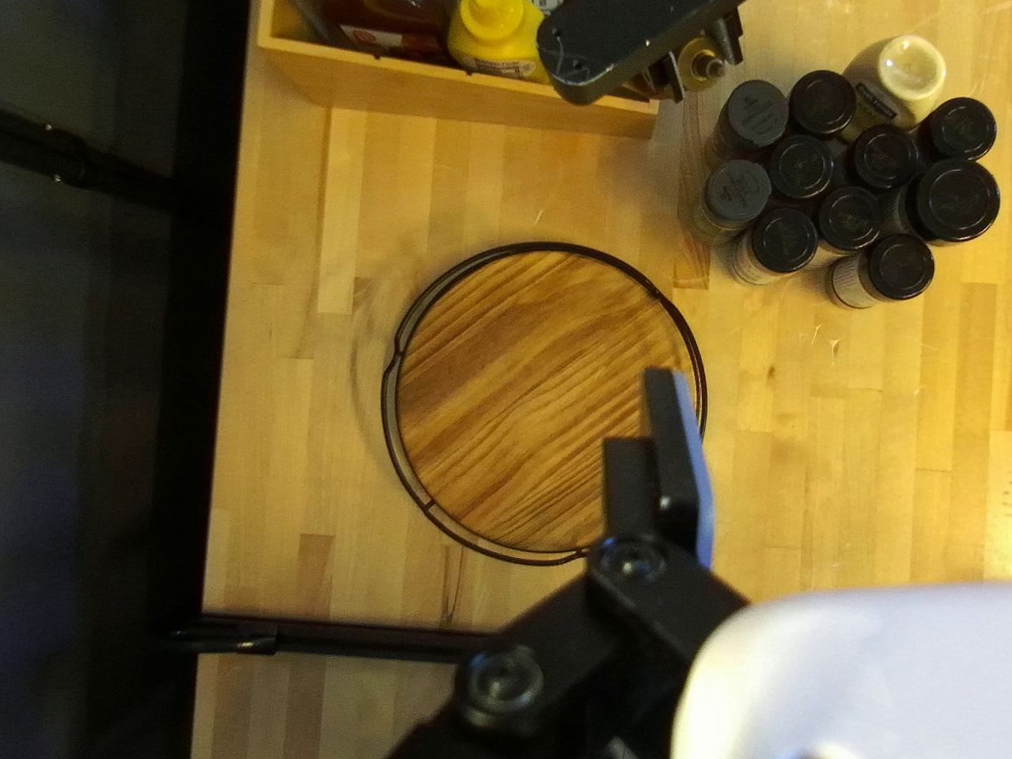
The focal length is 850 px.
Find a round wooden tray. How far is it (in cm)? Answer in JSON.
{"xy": [531, 336], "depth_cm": 64.8}
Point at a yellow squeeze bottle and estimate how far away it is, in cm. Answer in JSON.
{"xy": [493, 27], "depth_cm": 53.5}
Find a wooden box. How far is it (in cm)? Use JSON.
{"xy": [348, 79], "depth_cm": 60.7}
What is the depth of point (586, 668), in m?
0.10
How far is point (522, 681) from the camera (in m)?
0.09
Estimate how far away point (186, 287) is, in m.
0.88
